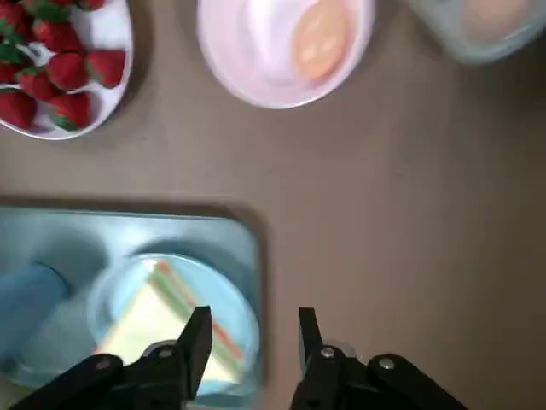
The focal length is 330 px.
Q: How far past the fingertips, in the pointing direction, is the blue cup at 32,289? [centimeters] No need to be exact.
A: Approximately 18 cm.
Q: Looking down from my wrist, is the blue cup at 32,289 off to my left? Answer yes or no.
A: Yes
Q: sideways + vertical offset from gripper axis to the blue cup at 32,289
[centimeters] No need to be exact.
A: 25 cm left, 5 cm down.
